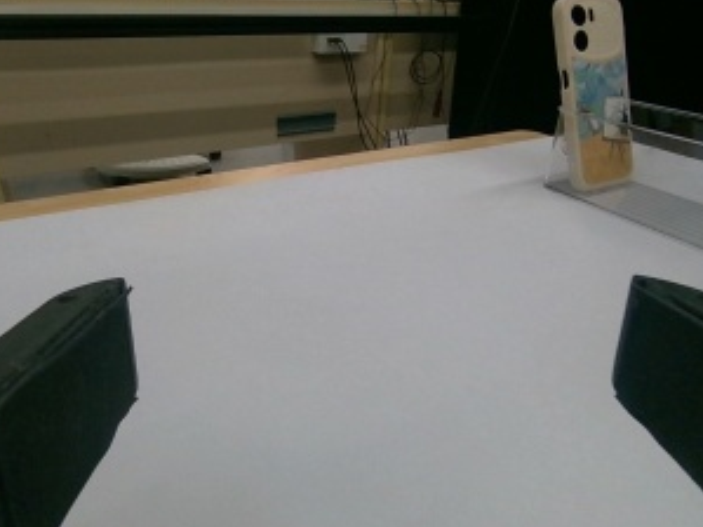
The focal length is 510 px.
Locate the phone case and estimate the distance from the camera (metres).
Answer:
(593,95), 0.463 metres

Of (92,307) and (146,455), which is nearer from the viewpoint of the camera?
(92,307)

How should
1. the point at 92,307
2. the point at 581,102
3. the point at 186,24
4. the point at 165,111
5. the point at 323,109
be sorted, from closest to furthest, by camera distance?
the point at 92,307
the point at 581,102
the point at 186,24
the point at 165,111
the point at 323,109

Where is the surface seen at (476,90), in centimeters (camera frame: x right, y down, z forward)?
(36.1, -50.4, 151.3)

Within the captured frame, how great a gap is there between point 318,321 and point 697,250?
29.2 cm

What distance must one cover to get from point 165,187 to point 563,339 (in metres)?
0.39

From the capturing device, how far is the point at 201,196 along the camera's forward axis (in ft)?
1.39

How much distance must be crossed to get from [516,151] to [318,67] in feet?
3.67

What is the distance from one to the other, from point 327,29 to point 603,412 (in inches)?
45.11

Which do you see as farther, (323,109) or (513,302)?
(323,109)

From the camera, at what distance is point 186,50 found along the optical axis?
1.34 m

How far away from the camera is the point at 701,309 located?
3.24 inches

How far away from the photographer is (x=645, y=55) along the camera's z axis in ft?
3.57

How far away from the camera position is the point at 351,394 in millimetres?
230

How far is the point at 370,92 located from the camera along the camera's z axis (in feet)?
5.61

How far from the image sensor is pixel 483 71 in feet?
4.84

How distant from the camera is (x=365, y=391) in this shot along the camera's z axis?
232 millimetres

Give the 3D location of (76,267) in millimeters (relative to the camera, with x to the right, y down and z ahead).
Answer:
(-174, 2, 312)
